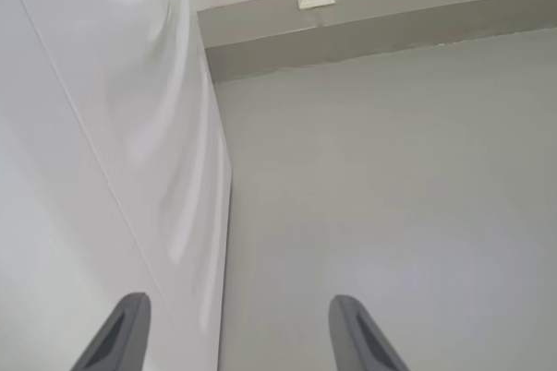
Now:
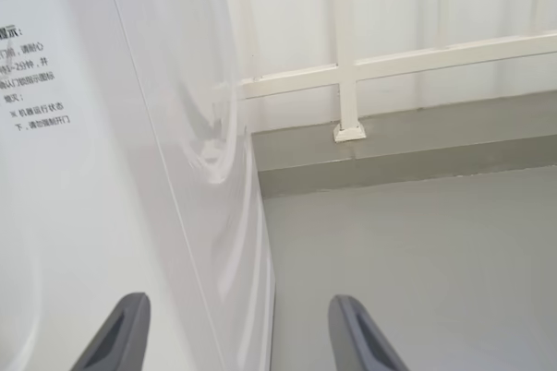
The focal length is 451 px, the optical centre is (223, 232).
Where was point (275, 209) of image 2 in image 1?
[228, 93]
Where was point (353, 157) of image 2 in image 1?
[320, 25]
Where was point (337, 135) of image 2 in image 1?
[302, 1]
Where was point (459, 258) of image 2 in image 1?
[439, 135]
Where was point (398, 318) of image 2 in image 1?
[370, 203]
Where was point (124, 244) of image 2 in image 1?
out of view
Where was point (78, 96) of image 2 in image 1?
out of view
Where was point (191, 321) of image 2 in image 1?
[69, 187]
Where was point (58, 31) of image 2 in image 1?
out of view
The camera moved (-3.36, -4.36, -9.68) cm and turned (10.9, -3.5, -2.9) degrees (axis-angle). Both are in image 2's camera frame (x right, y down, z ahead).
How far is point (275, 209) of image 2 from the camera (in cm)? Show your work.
In image 1: (228, 93)
Lens distortion: small
Corrected for the turn = (228, 93) rotated by (-10.9, 3.5, 2.9) degrees = (260, 184)
Shift in y = 184 - 209 = -25 px
Pixels from centre = 184 - 232 = -48 px
Depth = (focal length · move down - pixels from centre · move ahead) / shift = (451 · (-4.36) - (-48) · (-9.68)) / (-25) = (-1966.36 - 464.64) / (-25) = -2431 / (-25) = 97.2 cm
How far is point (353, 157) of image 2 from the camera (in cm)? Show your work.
In image 1: (320, 25)
Lens distortion: small
Corrected for the turn = (320, 25) rotated by (-10.9, 3.5, 2.9) degrees = (350, 125)
Shift in y = 125 - 157 = -32 px
Pixels from centre = 125 - 232 = -107 px
Depth = (focal length · move down - pixels from centre · move ahead) / shift = (451 · (-4.36) - (-107) · (-9.68)) / (-32) = (-1966.36 - 1035.76) / (-32) = -3002.12 / (-32) = 93.8 cm
